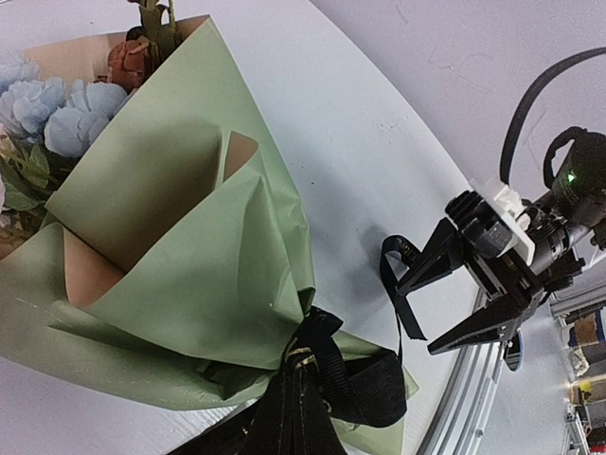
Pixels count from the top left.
Is the flowers @ (66,109) out past 10 inches from the camera? (Y/N)

N

What is the depth value of the aluminium rail @ (464,408), in inches? Reply in plain English.

Approximately 12 inches.

I'd like to know the distance between the aluminium rail @ (464,408) and the flowers @ (66,109). Measure in inches. Reply in plain English.

Somewhere around 19 inches.

How far is the spot at (171,223) from me, looking through this camera, in inches? Reply in plain English.

That's 6 inches.

Judging by depth only, is the spot at (383,277) nearer to the viewer than the spot at (197,136)? (Y/N)

N

How far is it from the spot at (171,223) over to the spot at (380,242), in inches? Reply in plain English.

It comes to 11 inches.

Depth reading at the spot at (516,301), in inches? Reply in plain English.

8 inches.

